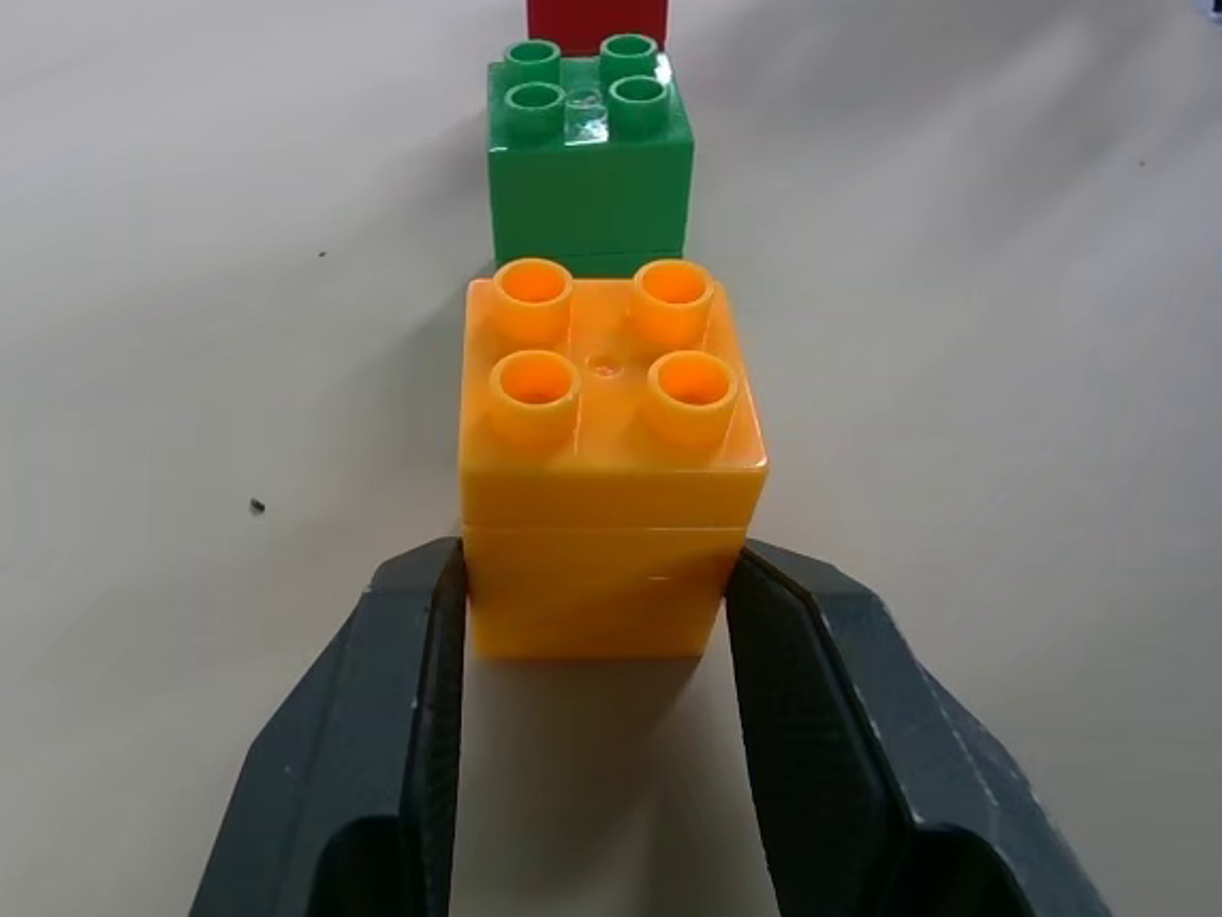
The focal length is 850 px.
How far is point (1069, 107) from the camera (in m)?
0.20
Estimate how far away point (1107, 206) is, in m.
0.17
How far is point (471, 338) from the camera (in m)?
0.10
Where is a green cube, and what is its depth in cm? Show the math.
Position in the image: (592, 144)
Opposite edges: (490, 154), (691, 154)
Apparent size = 691 − 490 = 201 px
Actual size ≈ 3.3 cm
Depth = focal length × actual size ÷ apparent size = 850 × 3.3 ÷ 201 = 14.0 cm
